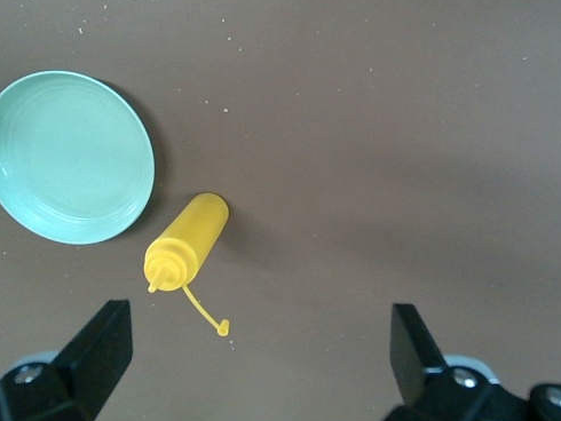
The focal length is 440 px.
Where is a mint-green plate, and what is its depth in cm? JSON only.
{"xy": [66, 149], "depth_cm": 50.5}
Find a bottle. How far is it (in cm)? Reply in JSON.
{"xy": [175, 255], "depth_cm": 37.5}
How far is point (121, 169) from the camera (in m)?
0.506
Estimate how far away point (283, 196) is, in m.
0.506
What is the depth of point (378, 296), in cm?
52.8
